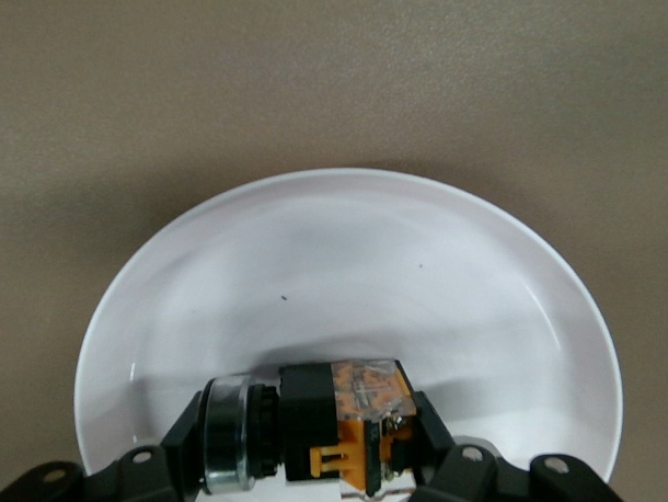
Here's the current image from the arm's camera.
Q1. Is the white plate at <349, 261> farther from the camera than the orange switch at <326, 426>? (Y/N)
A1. Y.

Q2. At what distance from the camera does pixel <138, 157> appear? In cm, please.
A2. 14.0 cm.

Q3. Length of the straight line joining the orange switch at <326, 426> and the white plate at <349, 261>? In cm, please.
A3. 5.3 cm.

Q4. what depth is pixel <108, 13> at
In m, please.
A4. 0.129 m.

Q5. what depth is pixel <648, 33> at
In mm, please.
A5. 126 mm.

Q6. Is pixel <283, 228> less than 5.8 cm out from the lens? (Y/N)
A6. N.

